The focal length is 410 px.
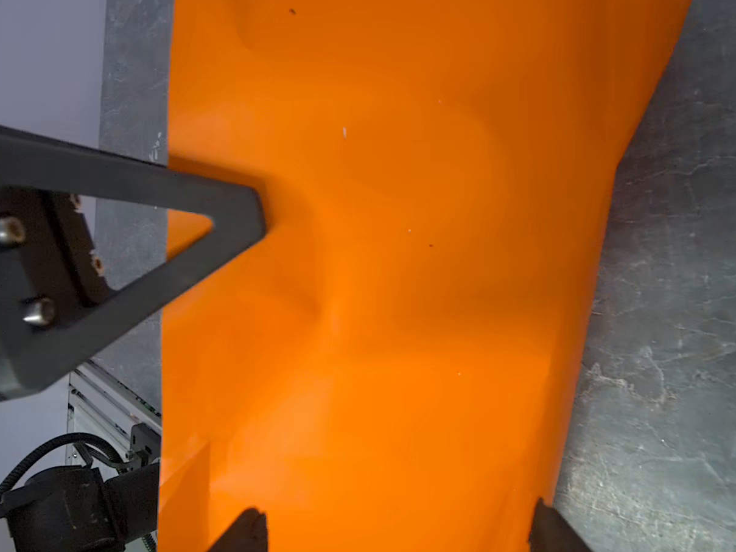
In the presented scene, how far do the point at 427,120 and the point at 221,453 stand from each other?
0.452 feet

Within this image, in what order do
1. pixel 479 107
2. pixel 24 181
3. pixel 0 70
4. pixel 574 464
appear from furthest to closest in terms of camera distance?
pixel 0 70 > pixel 574 464 > pixel 479 107 > pixel 24 181

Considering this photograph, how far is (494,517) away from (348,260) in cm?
11.9

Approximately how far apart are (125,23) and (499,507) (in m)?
0.645

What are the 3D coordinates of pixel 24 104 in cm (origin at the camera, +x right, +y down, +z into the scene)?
(-42.5, -19.7, 55.4)

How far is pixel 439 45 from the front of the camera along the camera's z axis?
130 millimetres

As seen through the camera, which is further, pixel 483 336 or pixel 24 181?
pixel 483 336

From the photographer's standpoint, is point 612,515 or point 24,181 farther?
point 612,515

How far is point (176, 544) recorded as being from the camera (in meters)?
0.160

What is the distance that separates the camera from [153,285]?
0.416 feet

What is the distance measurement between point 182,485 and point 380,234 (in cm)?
11.8

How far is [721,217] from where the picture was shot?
178mm

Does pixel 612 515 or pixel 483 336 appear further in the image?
pixel 612 515

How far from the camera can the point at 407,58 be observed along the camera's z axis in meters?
0.131

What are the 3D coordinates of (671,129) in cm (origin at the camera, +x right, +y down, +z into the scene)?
(14.7, -6.6, 19.1)

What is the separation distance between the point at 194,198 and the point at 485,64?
0.321ft

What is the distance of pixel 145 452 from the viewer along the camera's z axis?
0.494 metres

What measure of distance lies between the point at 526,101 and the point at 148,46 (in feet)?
1.705

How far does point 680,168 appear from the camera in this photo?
18.8 cm

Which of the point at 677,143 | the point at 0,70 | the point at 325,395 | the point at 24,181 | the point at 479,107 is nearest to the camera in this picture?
the point at 24,181

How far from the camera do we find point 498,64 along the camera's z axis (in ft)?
0.429

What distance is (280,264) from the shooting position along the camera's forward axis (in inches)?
5.76

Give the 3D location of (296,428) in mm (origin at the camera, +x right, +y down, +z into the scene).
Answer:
(-27, 55, 157)
